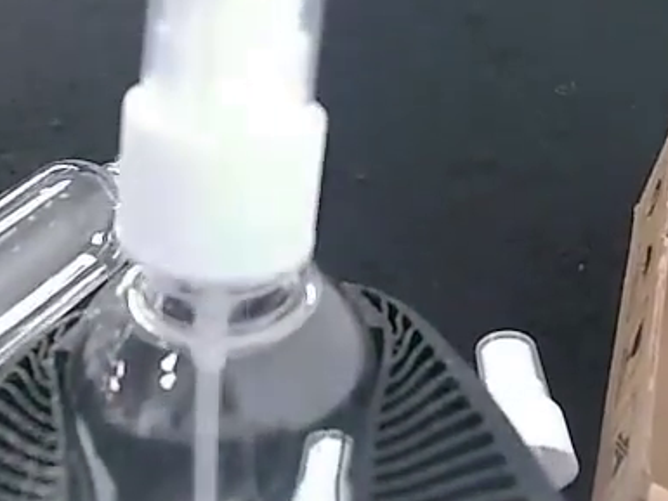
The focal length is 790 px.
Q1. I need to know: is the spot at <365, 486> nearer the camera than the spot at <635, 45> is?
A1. Yes.

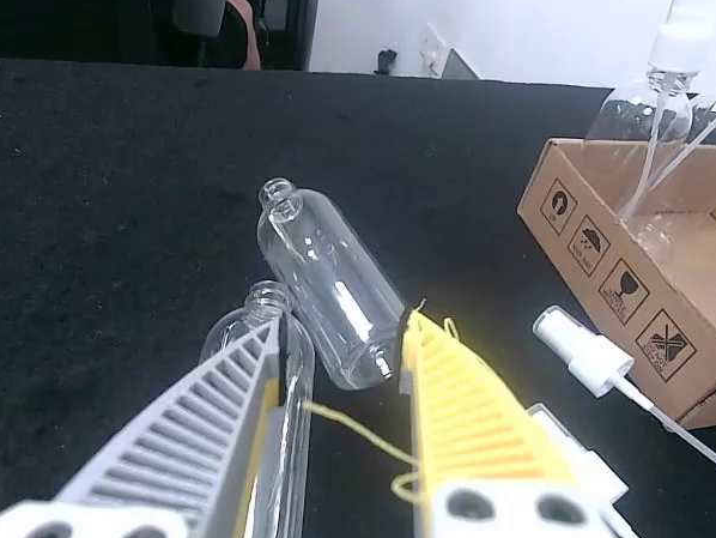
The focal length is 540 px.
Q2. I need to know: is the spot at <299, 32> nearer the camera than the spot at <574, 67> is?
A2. No.

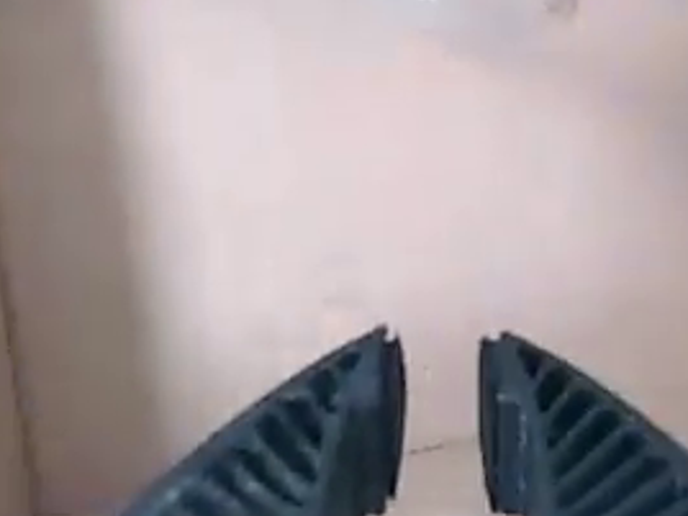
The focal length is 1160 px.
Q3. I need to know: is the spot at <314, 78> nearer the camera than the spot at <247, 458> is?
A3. No.

